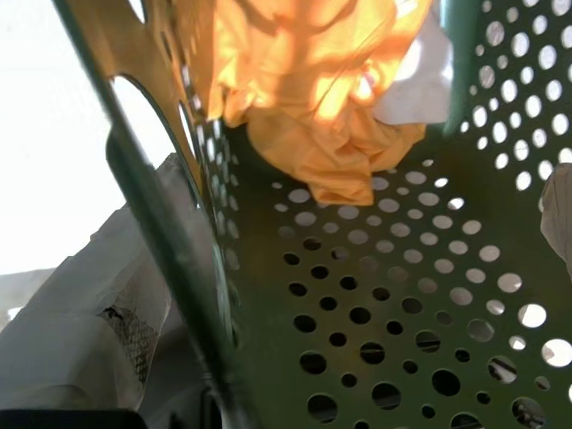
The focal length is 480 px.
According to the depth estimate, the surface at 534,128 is 27.9 centimetres from the camera.
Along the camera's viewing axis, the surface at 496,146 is 31.3 centimetres out.
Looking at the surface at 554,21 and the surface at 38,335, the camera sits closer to the surface at 38,335.
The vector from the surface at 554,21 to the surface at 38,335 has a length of 28.8 centimetres.
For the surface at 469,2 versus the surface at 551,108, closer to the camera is the surface at 551,108.
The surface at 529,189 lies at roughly 28.7 centimetres from the camera.
